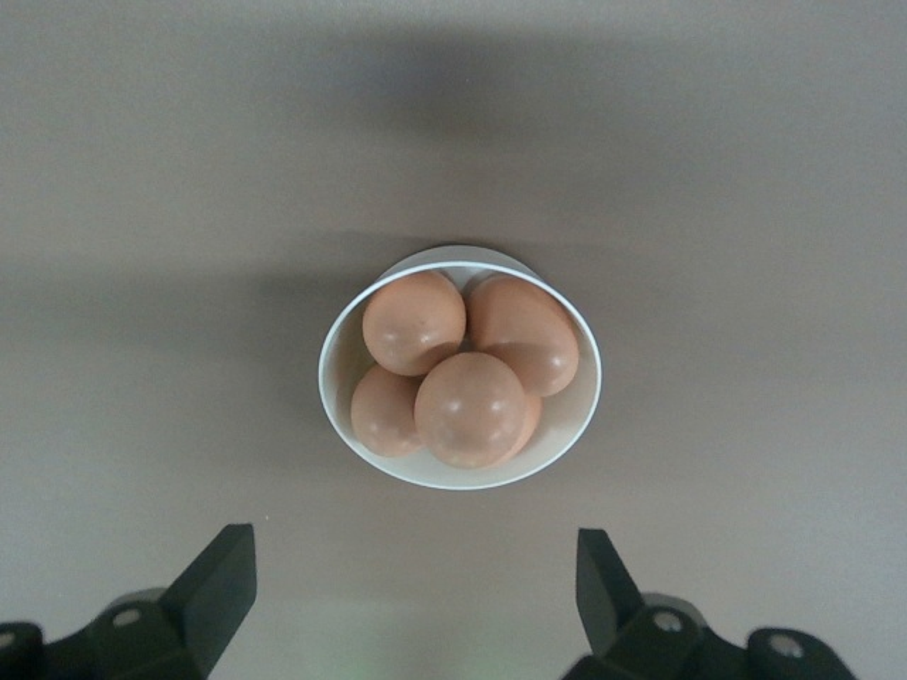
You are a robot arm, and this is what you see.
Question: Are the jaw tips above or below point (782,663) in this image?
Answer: above

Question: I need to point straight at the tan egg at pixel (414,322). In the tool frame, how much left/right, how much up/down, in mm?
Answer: left 5, then up 61

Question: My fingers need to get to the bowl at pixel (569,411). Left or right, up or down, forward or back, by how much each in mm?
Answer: right 63, then up 18, then forward 90

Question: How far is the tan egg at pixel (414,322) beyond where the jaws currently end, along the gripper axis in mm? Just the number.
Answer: 56

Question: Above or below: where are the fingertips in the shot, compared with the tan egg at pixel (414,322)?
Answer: below

